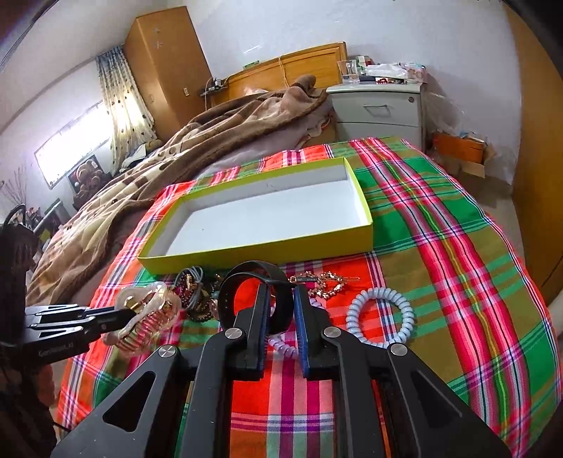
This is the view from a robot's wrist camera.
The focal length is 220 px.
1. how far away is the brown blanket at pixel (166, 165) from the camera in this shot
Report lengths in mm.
825 mm
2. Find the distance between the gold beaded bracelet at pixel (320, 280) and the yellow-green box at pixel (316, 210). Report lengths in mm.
102 mm
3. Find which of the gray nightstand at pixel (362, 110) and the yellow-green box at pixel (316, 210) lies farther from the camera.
the gray nightstand
